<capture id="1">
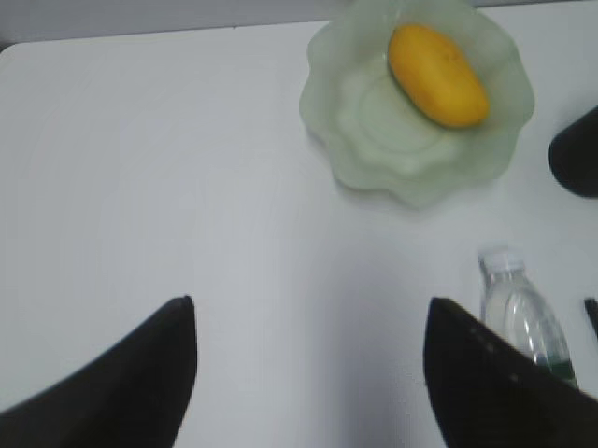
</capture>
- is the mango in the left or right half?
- Right.
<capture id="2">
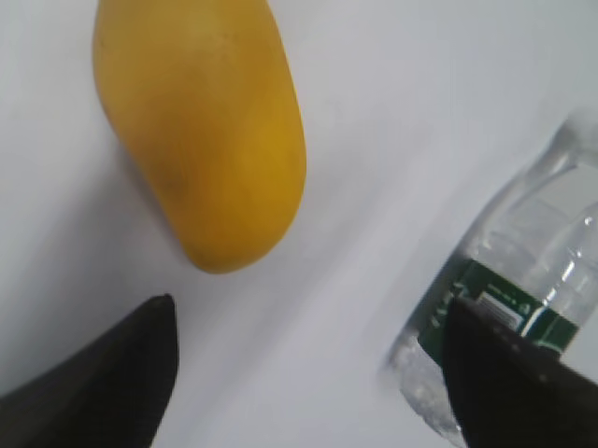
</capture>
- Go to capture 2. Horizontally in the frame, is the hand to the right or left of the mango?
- Right.
